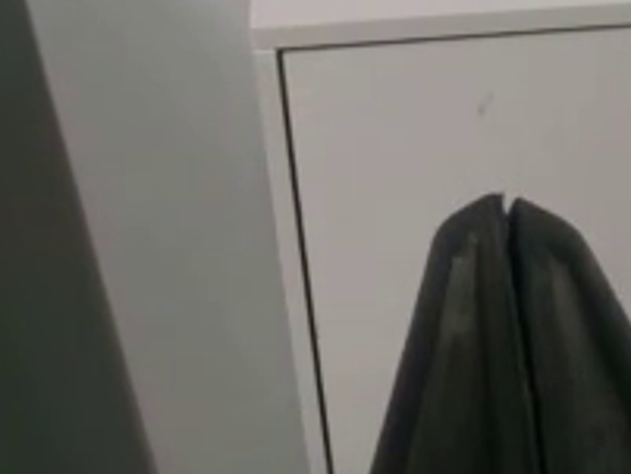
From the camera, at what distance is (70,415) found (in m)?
0.870

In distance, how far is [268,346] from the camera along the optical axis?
3.405 ft

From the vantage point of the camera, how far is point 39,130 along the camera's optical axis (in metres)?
0.840

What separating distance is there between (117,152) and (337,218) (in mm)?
394

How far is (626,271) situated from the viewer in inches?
22.53

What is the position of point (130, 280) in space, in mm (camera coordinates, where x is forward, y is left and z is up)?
(995, 171, -43)

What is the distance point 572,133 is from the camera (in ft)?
1.752

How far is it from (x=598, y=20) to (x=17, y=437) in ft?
1.616

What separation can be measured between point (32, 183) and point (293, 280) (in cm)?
31.5

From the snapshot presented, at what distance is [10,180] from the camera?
0.765 metres

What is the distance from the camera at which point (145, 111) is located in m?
0.887

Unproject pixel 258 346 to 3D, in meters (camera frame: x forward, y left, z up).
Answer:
(1.049, 0.053, -0.112)

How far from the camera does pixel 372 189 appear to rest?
0.553 meters

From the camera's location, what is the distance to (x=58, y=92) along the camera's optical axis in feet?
2.879

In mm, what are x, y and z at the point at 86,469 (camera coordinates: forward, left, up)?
(900, 194, -201)
